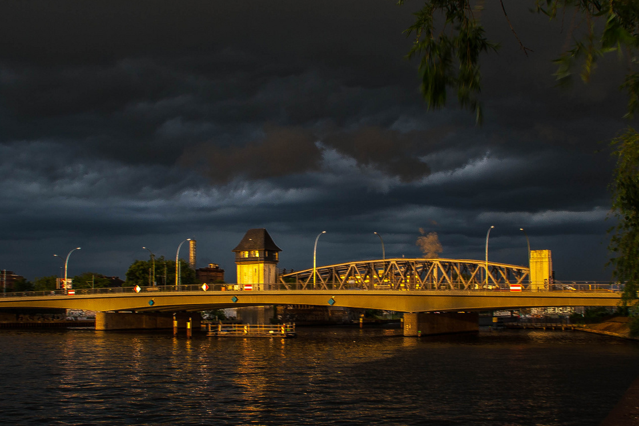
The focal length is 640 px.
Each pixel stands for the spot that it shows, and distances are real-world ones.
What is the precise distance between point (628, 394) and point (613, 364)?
73.4ft

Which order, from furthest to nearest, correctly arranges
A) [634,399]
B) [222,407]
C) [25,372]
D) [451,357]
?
[451,357] → [25,372] → [222,407] → [634,399]

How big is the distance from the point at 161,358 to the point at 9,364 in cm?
1079

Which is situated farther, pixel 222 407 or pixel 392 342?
pixel 392 342

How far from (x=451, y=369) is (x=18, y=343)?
48.5 meters

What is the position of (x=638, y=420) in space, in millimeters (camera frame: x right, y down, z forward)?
(8644, 5631, 16973)

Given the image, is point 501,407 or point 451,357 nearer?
point 501,407

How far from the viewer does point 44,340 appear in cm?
7381

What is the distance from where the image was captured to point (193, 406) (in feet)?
82.4

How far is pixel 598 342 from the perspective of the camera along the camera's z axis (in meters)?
71.8

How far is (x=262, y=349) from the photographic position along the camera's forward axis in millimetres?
61076

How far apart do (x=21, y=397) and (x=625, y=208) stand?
82.6ft

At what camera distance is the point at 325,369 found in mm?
40441

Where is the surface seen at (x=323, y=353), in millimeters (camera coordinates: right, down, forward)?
(350, 12164, 54774)

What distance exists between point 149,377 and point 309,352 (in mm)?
23357

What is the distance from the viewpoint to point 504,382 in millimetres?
32115

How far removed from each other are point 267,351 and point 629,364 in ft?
99.8

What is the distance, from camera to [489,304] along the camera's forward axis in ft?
234

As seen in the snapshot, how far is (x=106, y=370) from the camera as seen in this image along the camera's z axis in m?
39.2

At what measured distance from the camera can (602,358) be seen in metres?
47.6

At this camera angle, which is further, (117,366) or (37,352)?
(37,352)

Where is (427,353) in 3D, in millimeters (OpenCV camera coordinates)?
(9396, 12213, 55058)

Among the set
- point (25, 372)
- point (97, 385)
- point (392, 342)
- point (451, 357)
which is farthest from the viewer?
point (392, 342)
